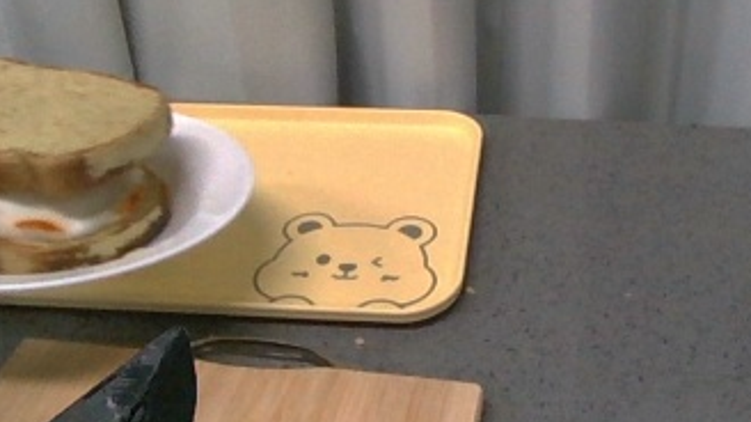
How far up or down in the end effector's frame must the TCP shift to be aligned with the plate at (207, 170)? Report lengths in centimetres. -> It's 19.0 centimetres down.
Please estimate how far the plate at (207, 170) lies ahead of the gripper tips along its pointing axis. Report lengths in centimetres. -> Roughly 34.9 centimetres ahead of the tips.
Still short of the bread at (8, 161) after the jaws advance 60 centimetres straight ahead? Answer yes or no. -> No.
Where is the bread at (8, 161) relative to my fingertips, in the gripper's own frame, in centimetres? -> Move 21.7 centimetres to the left, 13.8 centimetres down and 27.1 centimetres forward.
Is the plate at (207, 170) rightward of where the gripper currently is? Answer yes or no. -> No.
